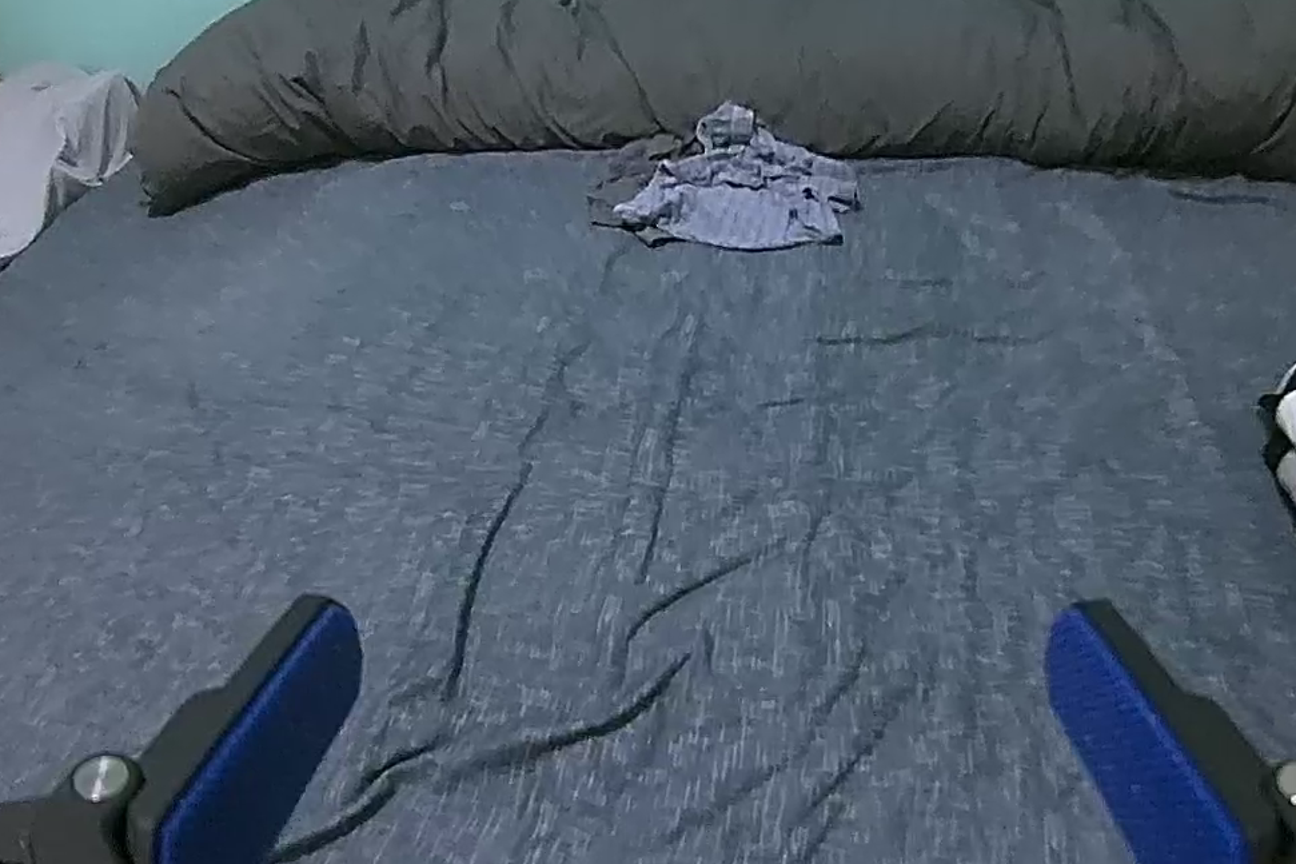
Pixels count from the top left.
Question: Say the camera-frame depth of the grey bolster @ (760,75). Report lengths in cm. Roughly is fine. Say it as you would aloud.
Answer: ninety-three centimetres

